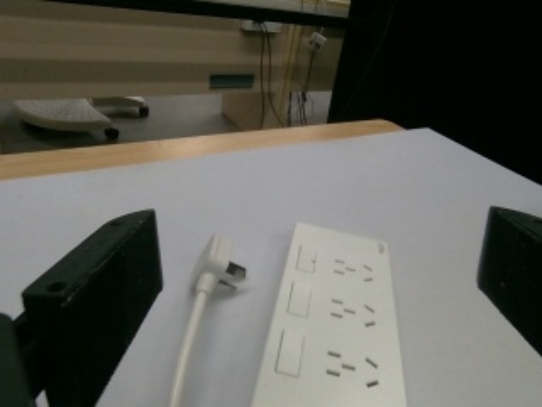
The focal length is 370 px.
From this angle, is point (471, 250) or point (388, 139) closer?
point (471, 250)

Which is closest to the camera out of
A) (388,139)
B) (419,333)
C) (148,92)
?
(419,333)

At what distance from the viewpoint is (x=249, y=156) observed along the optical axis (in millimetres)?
481

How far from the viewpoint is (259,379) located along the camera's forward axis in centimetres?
20.4

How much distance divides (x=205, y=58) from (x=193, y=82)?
0.103m

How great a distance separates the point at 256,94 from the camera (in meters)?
1.797

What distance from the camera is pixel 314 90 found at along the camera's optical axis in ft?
5.830

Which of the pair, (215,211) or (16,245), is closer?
(16,245)

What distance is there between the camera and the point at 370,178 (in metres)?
0.483

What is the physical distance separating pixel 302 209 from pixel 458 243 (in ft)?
0.563

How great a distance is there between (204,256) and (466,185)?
16.14 inches

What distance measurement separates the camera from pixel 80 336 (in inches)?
2.57

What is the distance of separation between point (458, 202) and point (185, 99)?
208.3 cm

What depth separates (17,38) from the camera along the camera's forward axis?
112.0 centimetres

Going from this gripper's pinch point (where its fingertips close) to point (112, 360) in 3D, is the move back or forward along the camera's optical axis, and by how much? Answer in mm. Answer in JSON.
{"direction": "back", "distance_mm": 38}

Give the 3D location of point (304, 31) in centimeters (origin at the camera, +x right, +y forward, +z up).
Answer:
(14.2, 156.5, 73.6)

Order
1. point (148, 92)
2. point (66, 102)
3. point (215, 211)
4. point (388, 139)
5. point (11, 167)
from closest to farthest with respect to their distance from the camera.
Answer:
1. point (215, 211)
2. point (11, 167)
3. point (388, 139)
4. point (148, 92)
5. point (66, 102)

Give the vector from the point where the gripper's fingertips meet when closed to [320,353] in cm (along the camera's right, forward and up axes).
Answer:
(1.8, 11.0, -8.4)

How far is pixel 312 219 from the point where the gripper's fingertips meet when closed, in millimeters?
273

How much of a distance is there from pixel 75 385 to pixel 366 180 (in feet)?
1.460

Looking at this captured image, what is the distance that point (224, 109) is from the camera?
215.9 centimetres

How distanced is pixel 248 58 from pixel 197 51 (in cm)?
22.3

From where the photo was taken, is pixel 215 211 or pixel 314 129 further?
pixel 314 129

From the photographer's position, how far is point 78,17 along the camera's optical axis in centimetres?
116.2

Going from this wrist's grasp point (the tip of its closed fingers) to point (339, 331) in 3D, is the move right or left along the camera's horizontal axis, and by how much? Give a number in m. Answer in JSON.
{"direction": "right", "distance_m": 0.033}

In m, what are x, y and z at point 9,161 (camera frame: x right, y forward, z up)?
(-0.293, 0.417, 0.047)

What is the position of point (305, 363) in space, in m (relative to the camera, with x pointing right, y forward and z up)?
(0.021, 0.216, -0.094)
